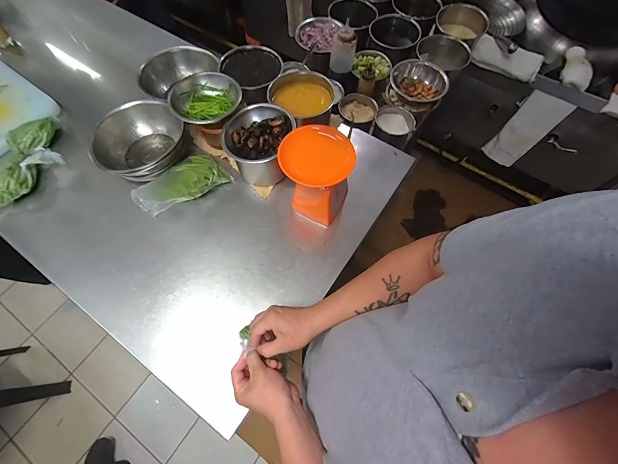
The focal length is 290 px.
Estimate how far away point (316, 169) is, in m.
0.60
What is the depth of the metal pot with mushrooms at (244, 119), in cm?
72.5
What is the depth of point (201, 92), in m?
0.69
